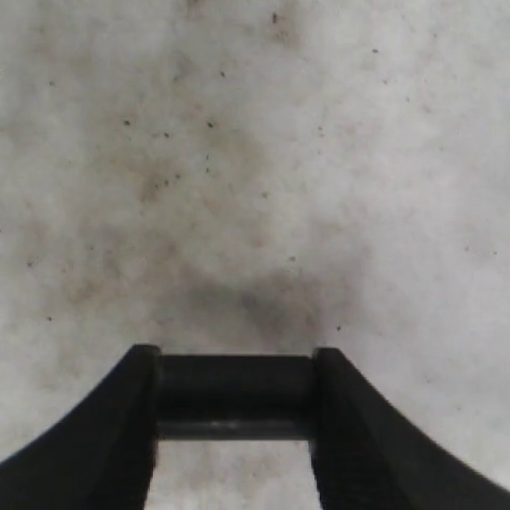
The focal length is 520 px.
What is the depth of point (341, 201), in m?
0.137
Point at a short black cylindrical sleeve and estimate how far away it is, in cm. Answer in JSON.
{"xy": [236, 395], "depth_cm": 11.1}
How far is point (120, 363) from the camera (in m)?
0.101
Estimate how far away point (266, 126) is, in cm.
13.4
